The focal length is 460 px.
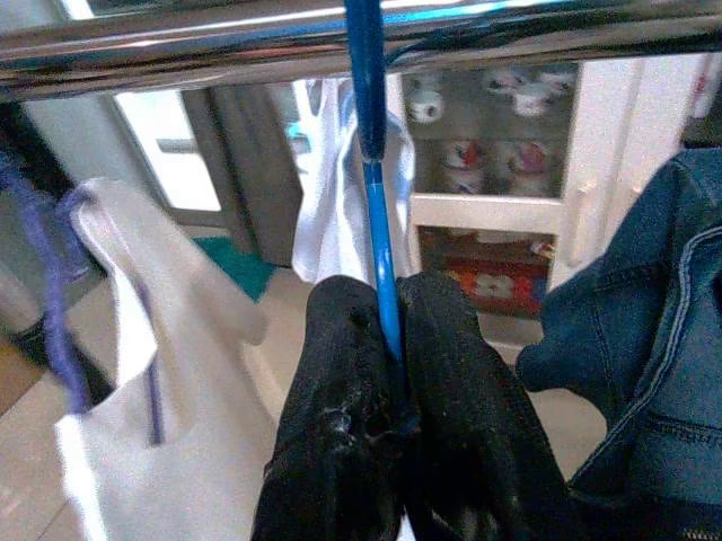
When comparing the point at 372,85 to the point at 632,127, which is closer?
the point at 372,85

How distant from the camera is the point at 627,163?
2.138 feet

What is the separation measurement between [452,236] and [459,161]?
161 mm

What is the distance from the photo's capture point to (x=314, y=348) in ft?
0.235

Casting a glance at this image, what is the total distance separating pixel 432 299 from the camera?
8.2cm

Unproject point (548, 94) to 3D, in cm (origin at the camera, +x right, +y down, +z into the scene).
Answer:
(30.7, -27.1, 74.1)

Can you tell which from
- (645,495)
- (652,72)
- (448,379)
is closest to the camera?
(448,379)

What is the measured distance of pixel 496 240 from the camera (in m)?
0.912

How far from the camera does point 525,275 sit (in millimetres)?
944

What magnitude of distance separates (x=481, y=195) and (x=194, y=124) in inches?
29.86

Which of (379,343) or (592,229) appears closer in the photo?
(379,343)

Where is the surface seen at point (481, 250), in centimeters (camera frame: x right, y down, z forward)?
(24.9, -2.0, 94.1)

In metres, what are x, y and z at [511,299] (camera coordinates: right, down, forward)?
(0.334, 0.086, 1.005)

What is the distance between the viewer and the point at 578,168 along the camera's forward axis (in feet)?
2.284

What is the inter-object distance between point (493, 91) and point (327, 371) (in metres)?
0.795

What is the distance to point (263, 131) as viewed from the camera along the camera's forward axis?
111.6 centimetres

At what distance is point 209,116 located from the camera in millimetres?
1130

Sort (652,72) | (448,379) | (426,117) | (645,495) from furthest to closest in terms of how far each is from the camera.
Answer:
(426,117) → (652,72) → (645,495) → (448,379)

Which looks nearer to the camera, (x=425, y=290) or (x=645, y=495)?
(x=425, y=290)

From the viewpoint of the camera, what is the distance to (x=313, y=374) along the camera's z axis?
66 mm

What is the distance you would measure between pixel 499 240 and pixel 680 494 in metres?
0.723

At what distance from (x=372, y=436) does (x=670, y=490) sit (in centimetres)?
23.1
